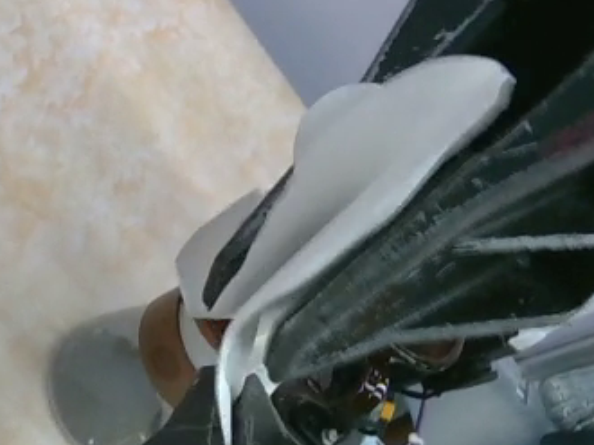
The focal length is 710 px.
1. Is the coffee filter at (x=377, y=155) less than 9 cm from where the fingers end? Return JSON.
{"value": true}
